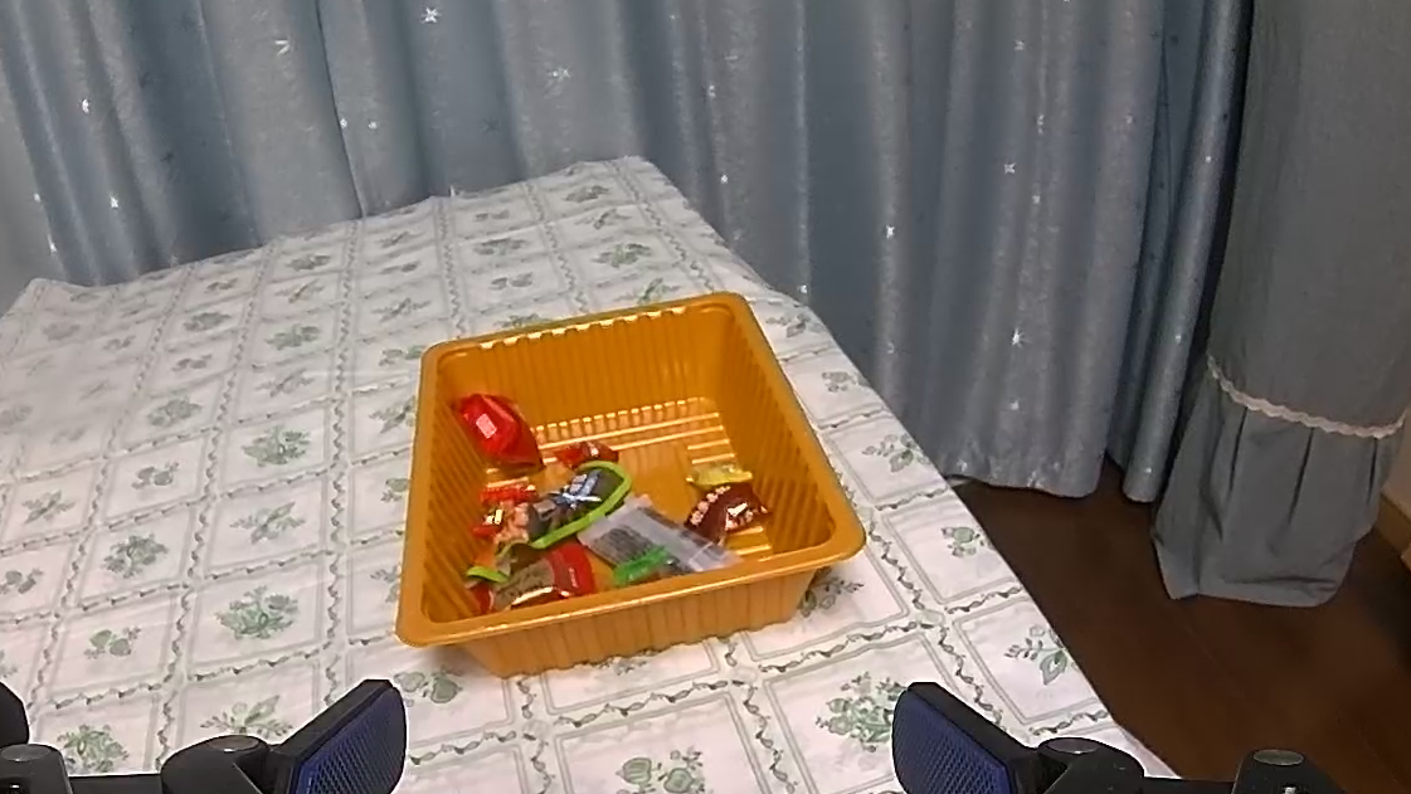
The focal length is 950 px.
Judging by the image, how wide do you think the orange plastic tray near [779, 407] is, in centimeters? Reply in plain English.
Best guess: 21.5cm.
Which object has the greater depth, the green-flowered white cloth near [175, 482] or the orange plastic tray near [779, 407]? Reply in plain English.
The green-flowered white cloth, I'd say.
